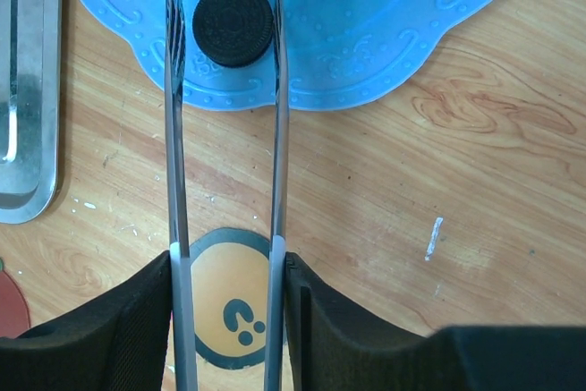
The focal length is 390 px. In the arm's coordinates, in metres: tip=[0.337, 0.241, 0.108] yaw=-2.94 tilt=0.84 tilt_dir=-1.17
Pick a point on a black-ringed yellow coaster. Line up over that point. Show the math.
Black-ringed yellow coaster: pixel (229, 252)
Going straight down, the gripper lands at: (268, 237)
Error right in the picture ≈ -0.025 m
Error up in the picture ≈ -0.011 m
Picture right, in the arm's axes = (cos(yaw), sin(yaw)) = (cos(-2.94), sin(-2.94)) = (-0.980, -0.200)
Picture up, in the arm's axes = (-sin(yaw), cos(yaw)) = (0.200, -0.980)
Move = error right · picture right + error up · picture up = -0.025 · (-0.980, -0.200) + (-0.011) · (0.200, -0.980) = (0.022, 0.016) m
New position = tip + move = (0.337, 0.241) + (0.022, 0.016) = (0.359, 0.257) m
Distance to move = √(0.022² + 0.016²) = 0.027 m
Lined up to begin with (within 0.02 m)? 0.027 ≥ 0.02, so no
